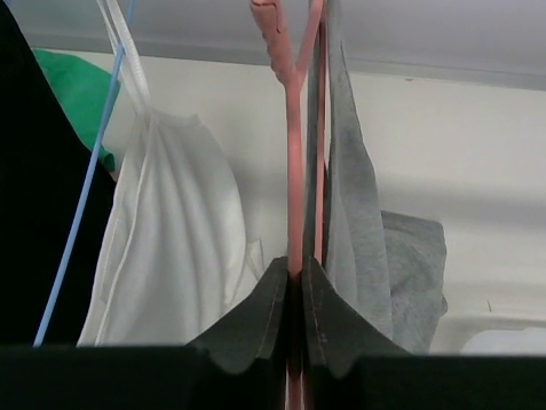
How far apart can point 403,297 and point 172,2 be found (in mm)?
470

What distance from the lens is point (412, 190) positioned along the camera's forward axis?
54.6 centimetres

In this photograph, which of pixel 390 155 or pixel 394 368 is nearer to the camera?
pixel 394 368

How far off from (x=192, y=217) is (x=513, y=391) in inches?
15.33

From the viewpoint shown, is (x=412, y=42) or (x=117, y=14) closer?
(x=117, y=14)

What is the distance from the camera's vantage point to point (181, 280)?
0.400m

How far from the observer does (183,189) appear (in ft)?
1.270

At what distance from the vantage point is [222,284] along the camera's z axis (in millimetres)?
511

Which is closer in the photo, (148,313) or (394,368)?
(394,368)

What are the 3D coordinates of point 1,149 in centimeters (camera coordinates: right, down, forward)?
(-18.5, -3.8, 31.4)

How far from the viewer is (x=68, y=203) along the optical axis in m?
0.377

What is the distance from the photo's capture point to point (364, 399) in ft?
0.103

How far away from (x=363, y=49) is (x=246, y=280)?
34.6cm

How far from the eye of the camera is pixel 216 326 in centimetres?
9.0

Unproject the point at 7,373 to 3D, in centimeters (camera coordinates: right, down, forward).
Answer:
(-2.0, 1.3, 3.4)

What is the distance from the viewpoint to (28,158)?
1.099 ft

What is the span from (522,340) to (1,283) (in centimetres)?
42.4

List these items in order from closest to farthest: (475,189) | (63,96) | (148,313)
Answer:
(148,313) → (475,189) → (63,96)

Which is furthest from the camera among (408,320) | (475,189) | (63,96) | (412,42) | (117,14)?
(63,96)

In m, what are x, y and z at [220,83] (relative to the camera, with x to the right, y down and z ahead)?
(-0.072, -0.168, 0.626)

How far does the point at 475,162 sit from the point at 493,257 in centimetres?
12.2

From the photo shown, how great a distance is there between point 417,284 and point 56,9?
0.612 m

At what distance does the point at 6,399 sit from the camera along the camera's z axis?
0.108 feet
